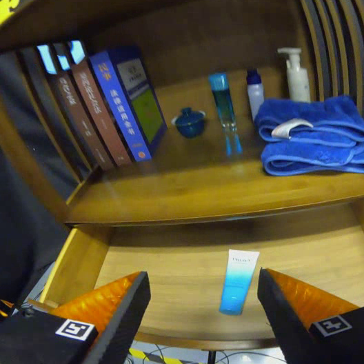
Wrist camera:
Prompt: Which has the larger distance to the camera, the tabletop at column 198, row 190 or the spot at column 279, row 44?
Response: The spot at column 279, row 44

Prompt: Determine whether the spot at column 93, row 278 or the tube at column 239, row 282 is closer to the camera.
Response: The tube at column 239, row 282

Prompt: Given 5.7in, is the drawer at column 198, row 256 nearer the camera than that? (Y/N)
Response: N

Prompt: What is the depth value of the spot at column 338, row 307? Round it.
Response: 3in

Prompt: Quick check: how far is the tabletop at column 198, row 190 from the tube at column 239, row 282? Round it.
Response: 7in

Prompt: how about the spot at column 66, row 48, is it farther than 9.5in from the camera
(Y/N)
Response: Y

Prompt: The spot at column 141, row 210 — depth? Round it.
Response: 13in

Prompt: Along the viewing direction, how far away is the spot at column 265, row 240? Round it.
Response: 13in

